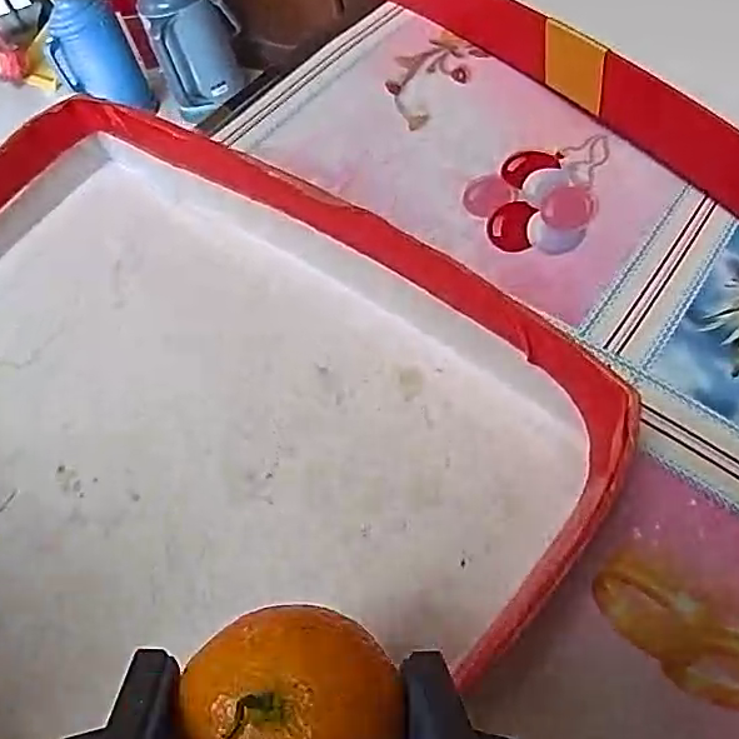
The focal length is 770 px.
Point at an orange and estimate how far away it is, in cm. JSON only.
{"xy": [289, 718], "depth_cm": 9.9}
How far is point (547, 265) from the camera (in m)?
0.21
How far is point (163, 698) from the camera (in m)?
0.10
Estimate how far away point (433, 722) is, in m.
0.10
